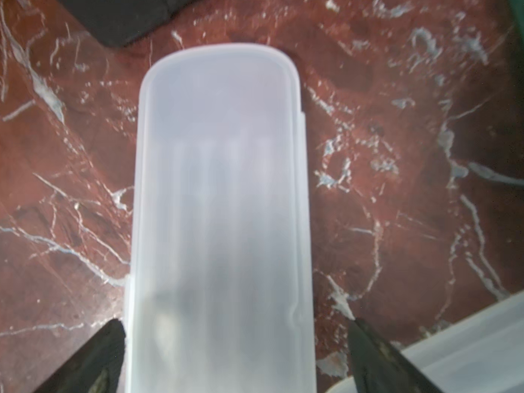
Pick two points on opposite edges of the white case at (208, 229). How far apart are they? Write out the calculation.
Real size ≈ 8.6 cm
Edge pixels: (132, 230), (310, 229)
Size in pixels = sqrt((310 - 132)^2 + (230 - 229)^2) = 178 px
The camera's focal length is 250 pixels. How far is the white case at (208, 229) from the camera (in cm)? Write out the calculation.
Depth = focal length * real size / size in pixels = 250 * 8.6 / 178 = 12.1 cm
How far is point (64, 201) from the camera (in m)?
0.13
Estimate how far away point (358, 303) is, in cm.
11.0
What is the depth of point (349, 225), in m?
0.12
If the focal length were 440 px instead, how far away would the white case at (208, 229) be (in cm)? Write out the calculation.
Depth = focal length * real size / size in pixels = 440 * 8.6 / 178 = 21.3 cm
